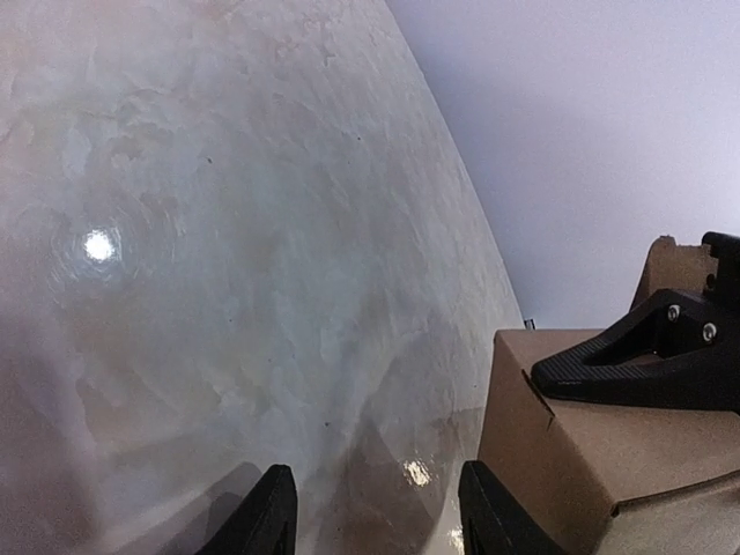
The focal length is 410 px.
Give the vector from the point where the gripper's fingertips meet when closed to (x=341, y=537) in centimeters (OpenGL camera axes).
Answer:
(-1.1, -3.8, -2.7)

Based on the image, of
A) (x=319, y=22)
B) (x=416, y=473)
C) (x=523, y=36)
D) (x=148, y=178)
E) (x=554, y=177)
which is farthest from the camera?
(x=554, y=177)

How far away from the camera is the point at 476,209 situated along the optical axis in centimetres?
51.3

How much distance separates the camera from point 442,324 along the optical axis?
0.27 metres

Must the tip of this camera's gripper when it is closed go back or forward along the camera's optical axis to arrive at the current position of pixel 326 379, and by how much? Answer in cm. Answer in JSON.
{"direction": "forward", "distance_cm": 4.8}

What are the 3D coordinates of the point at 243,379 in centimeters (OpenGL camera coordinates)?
(-3.6, -2.9, -10.9)

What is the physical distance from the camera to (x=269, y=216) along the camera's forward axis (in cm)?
14.1

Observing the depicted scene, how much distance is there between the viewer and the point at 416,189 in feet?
1.00

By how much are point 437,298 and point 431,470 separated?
11.7 cm

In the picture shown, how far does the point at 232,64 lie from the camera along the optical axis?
0.14 m

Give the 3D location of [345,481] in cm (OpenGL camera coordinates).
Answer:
(-0.9, -7.2, -13.3)

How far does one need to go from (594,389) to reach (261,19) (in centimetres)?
21.2

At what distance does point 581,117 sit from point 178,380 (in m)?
0.62

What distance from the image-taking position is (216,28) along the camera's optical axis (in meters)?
0.14

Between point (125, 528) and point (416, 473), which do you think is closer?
point (125, 528)

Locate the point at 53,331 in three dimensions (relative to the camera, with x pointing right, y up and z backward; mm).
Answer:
(-65, -11, -65)

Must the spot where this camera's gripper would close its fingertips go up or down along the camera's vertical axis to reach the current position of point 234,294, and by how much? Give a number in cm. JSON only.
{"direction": "up", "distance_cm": 4.6}

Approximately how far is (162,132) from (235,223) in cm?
3.7

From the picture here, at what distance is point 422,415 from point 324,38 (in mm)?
238

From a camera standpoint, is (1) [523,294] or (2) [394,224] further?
(1) [523,294]

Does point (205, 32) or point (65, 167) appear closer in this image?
point (65, 167)

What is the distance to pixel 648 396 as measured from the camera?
0.307ft

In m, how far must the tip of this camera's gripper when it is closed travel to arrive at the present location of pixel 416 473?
0.10

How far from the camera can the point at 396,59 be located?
39.0 cm

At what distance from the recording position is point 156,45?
0.354 feet

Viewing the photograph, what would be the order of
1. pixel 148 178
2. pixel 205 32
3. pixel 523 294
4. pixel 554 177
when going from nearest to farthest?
pixel 148 178
pixel 205 32
pixel 554 177
pixel 523 294

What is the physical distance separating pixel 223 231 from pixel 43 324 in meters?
0.06
